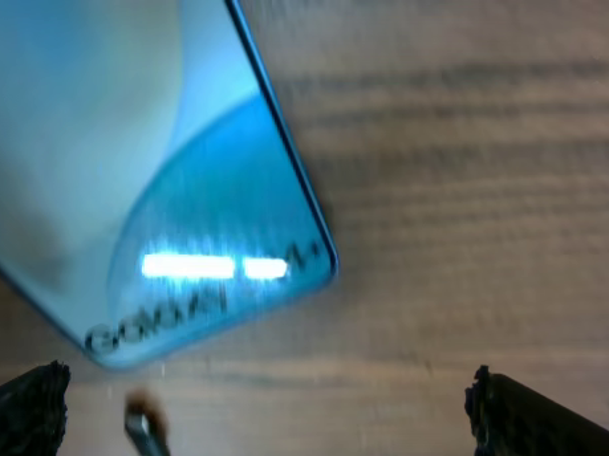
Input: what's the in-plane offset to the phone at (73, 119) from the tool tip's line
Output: left by 39 millimetres and up by 56 millimetres
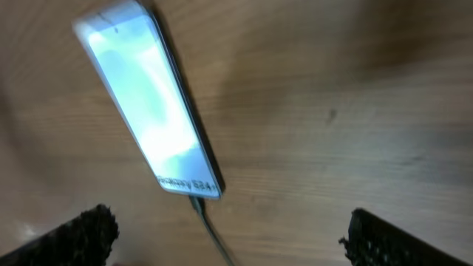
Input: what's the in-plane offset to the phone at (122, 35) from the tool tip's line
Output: left by 76 millimetres and up by 64 millimetres
